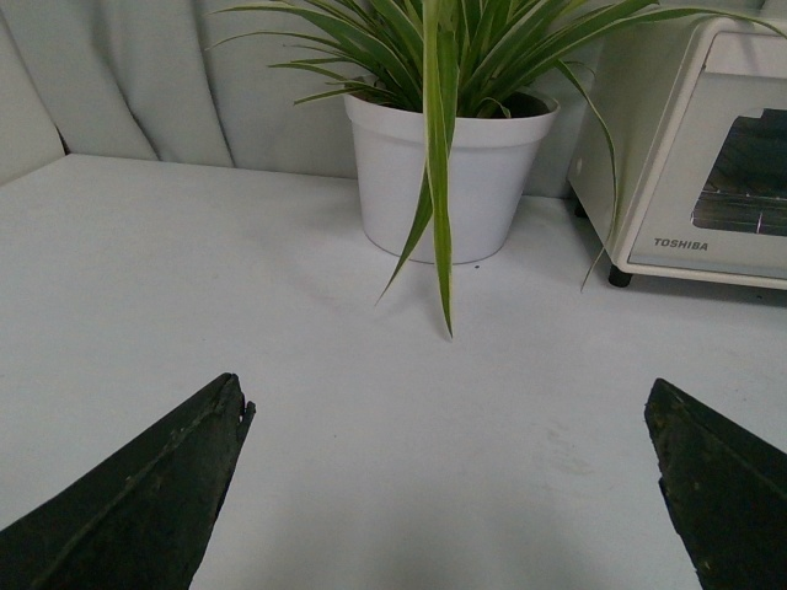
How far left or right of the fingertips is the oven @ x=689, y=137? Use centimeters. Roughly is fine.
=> 18 cm to the right
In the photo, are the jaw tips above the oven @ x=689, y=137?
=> no
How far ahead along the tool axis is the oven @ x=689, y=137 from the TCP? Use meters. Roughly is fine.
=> approximately 0.25 m
